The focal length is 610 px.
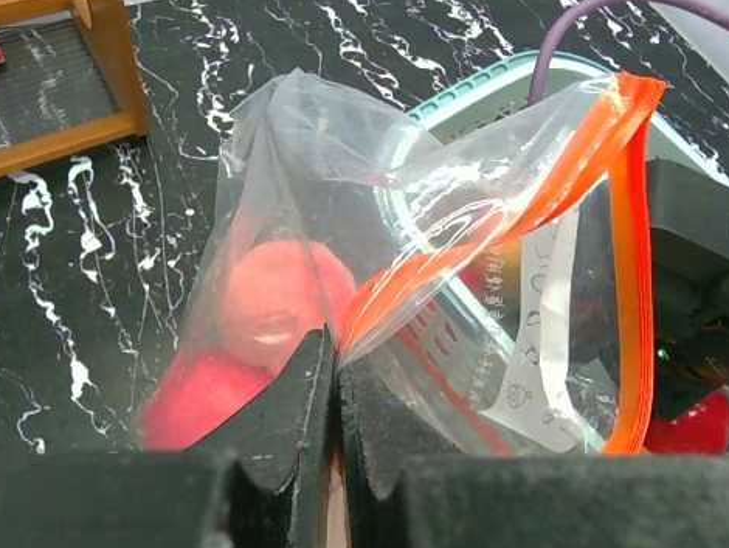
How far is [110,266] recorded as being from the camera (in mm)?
455

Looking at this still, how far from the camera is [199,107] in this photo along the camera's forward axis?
543 millimetres

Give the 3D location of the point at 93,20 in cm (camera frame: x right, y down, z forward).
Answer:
(-21.5, -20.1, 47.1)

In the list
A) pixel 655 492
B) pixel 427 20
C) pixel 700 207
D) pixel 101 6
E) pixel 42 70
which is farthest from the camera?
pixel 427 20

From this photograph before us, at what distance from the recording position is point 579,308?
21.0 centimetres

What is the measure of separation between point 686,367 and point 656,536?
0.297 metres

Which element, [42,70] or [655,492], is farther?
[42,70]

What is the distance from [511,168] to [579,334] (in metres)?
0.081

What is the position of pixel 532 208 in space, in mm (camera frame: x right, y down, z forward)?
(39, -15, 142)

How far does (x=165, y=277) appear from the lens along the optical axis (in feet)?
1.502

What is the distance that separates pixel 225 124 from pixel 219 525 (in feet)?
1.761

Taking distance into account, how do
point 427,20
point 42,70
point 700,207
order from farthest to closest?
point 427,20, point 42,70, point 700,207

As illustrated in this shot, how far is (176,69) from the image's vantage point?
0.560 meters

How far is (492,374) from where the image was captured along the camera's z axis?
200 mm

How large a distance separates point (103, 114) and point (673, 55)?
609mm

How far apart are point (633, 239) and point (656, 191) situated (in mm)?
55

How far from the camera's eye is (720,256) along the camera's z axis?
227 mm

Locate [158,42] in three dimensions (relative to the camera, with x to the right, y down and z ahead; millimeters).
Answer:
(-197, -222, 573)

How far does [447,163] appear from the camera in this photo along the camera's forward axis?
16.7cm

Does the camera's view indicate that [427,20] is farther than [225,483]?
Yes

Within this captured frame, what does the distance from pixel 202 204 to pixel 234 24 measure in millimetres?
221

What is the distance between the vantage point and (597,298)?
206mm

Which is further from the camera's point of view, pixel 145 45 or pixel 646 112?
pixel 145 45
